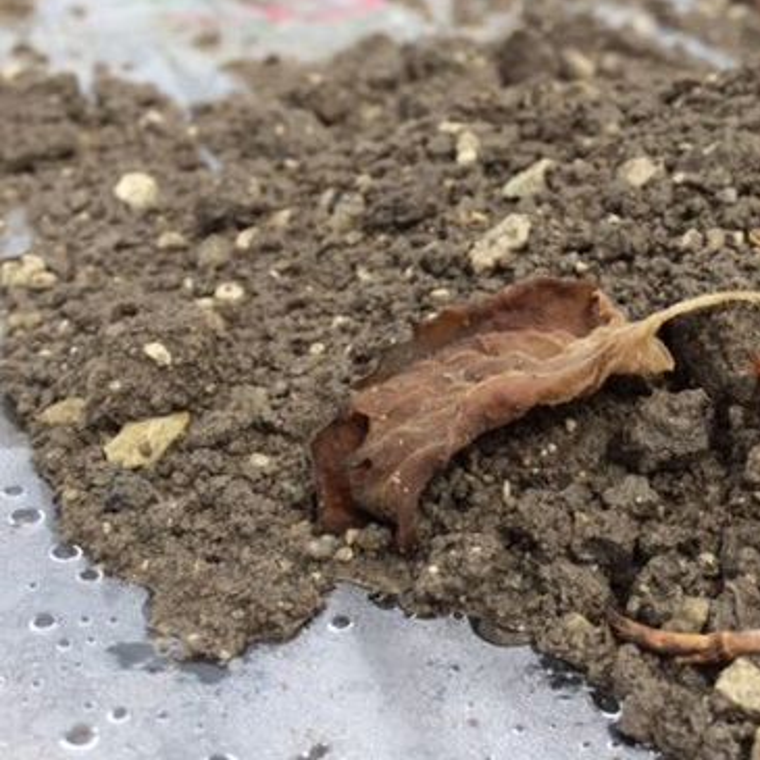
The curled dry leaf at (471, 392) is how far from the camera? 0.263m
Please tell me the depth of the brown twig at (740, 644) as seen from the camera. 0.247m
